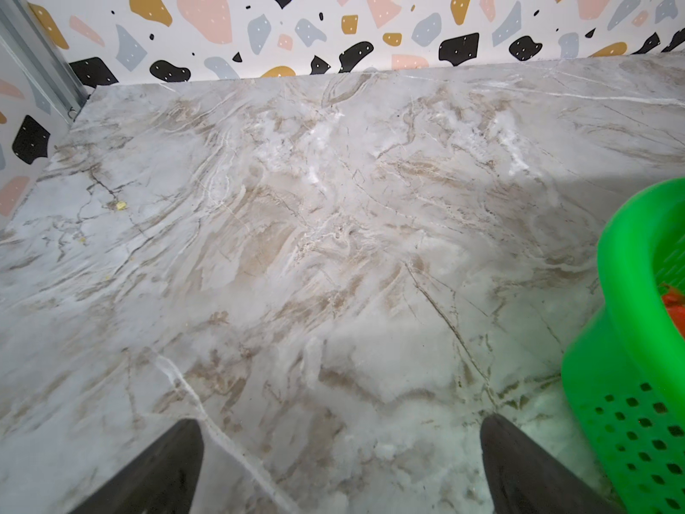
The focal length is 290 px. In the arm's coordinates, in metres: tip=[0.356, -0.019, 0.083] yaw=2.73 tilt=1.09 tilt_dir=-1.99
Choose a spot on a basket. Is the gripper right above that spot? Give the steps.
Basket: pixel (644, 249)
Going straight down, the gripper lands at: (338, 452)
Offset right in the picture ≈ 0.114 m
Offset up in the picture ≈ 0.054 m
Picture right, in the arm's axes = (cos(yaw), sin(yaw)) = (cos(2.73), sin(2.73)) = (-0.916, 0.400)
Picture up, in the arm's axes = (-sin(yaw), cos(yaw)) = (-0.400, -0.916)
Move = offset right · picture right + offset up · picture up = 0.114 · (-0.916, 0.400) + 0.054 · (-0.400, -0.916) = (-0.126, -0.004) m
New position = tip + move = (0.356, -0.019) + (-0.126, -0.004) = (0.230, -0.023) m
Distance to move = √((-0.126)² + (-0.004)²) = 0.126 m
Lined up (within 0.02 m)? 0.126 ≥ 0.02, so no
